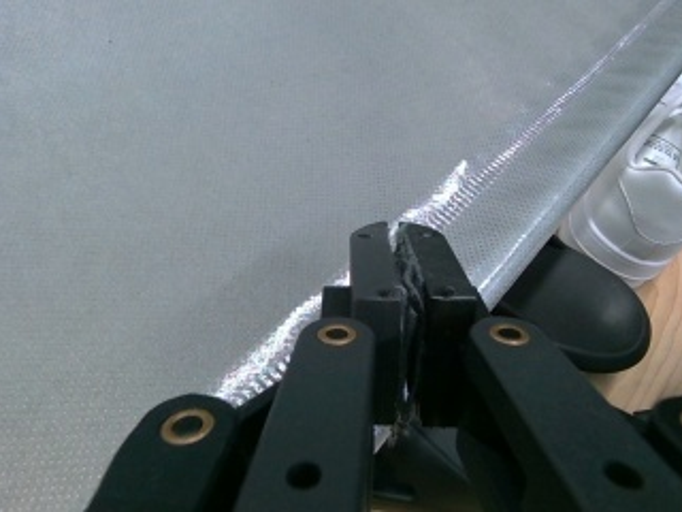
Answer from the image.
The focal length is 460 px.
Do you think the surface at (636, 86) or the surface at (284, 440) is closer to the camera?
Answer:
the surface at (284, 440)
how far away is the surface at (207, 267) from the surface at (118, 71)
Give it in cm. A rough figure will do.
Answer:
8 centimetres
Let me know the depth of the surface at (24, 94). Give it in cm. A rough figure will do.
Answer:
15 centimetres
